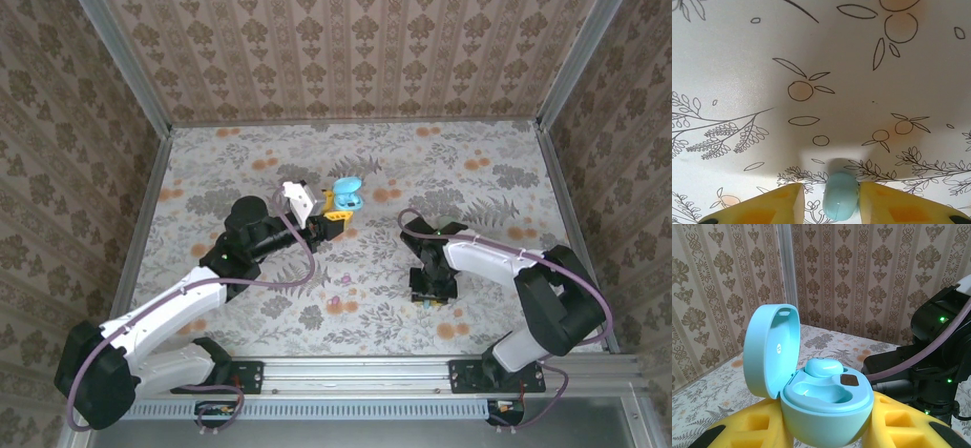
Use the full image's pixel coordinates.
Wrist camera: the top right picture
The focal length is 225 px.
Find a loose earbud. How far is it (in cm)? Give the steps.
Position in the image: (840, 196)
Endpoints: (838, 220), (843, 173)
Apparent size = sqrt((843 - 838)**2 + (220 - 173)**2) = 47 px
True size ~ 2.0 cm
Depth = focal length * true size / apparent size = 225 * 2.0 / 47 = 9.6 cm
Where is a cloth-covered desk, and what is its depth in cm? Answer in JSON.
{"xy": [816, 45], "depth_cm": 6.8}
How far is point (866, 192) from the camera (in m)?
0.08
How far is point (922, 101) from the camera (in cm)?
7.7
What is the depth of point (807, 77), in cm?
7.4
